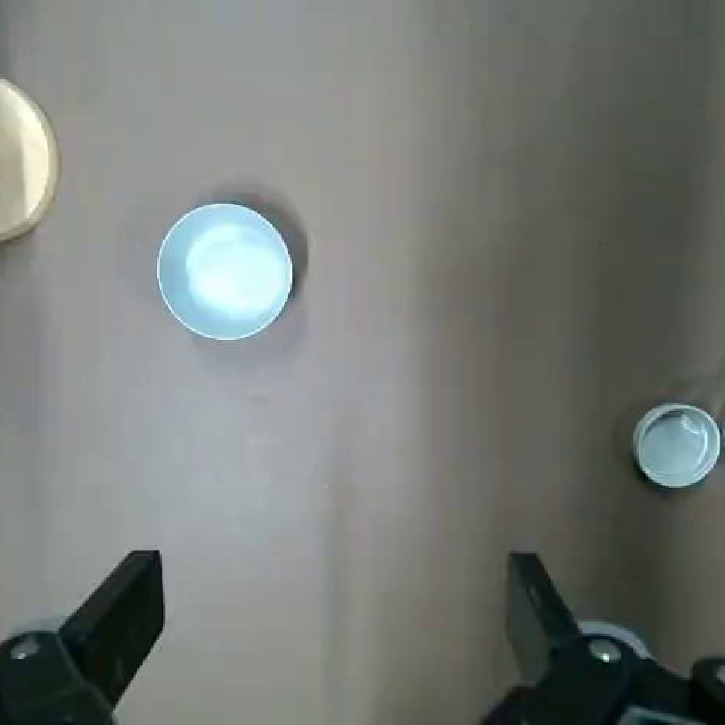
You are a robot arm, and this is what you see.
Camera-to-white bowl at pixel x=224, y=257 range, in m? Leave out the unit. 0.554
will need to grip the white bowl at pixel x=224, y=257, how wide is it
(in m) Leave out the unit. 0.121
